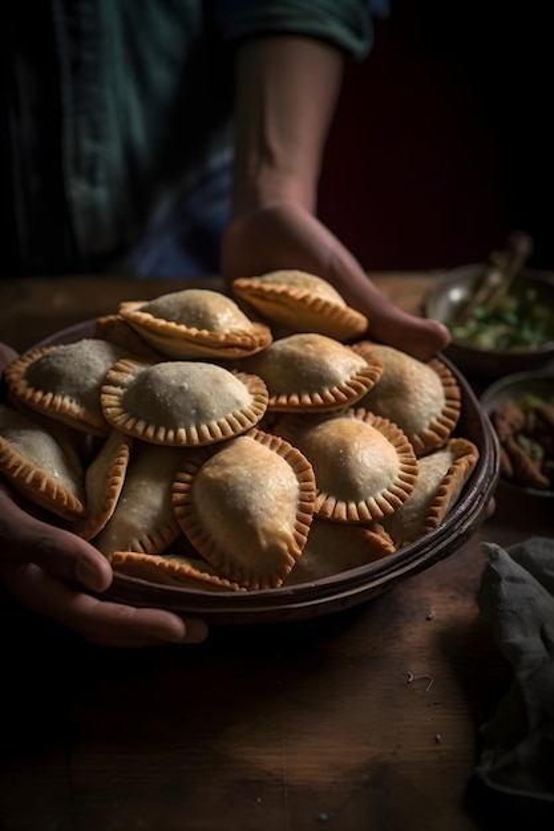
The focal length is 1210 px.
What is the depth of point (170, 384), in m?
0.742
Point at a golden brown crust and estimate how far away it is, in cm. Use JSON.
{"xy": [181, 401], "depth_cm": 73.4}
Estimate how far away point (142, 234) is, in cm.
106.1
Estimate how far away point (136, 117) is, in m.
1.008
